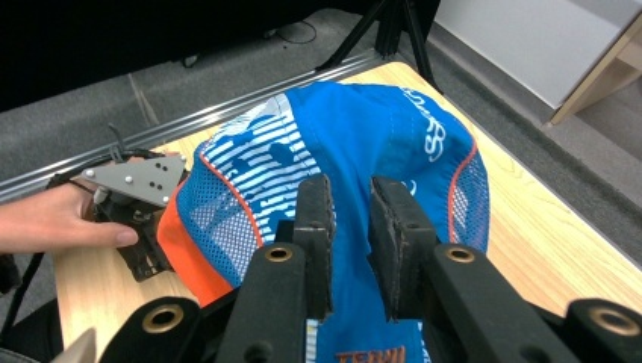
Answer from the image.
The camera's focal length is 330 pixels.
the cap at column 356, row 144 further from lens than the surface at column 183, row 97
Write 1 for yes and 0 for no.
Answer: 0
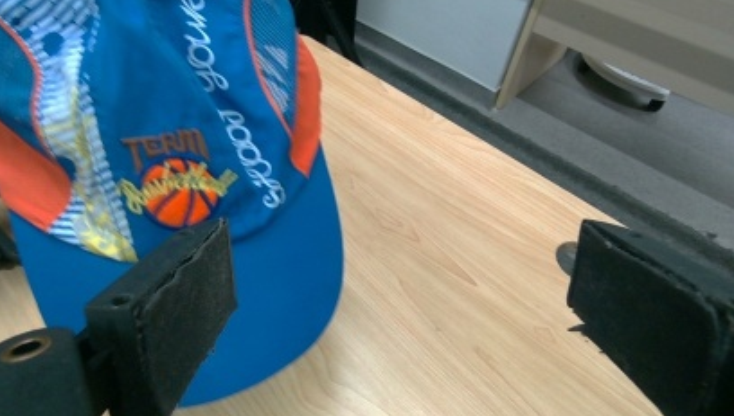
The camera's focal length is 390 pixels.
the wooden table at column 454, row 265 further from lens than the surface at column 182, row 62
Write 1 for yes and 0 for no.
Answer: 1
